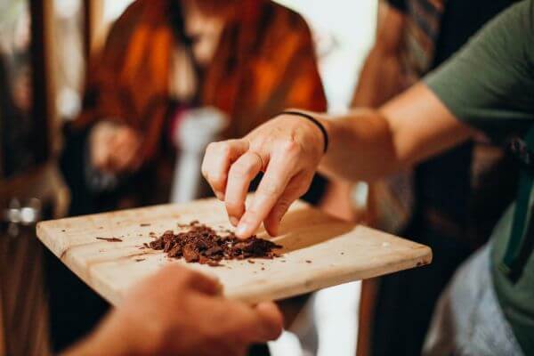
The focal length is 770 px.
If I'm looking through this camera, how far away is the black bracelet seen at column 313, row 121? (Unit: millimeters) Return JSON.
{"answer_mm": 727}
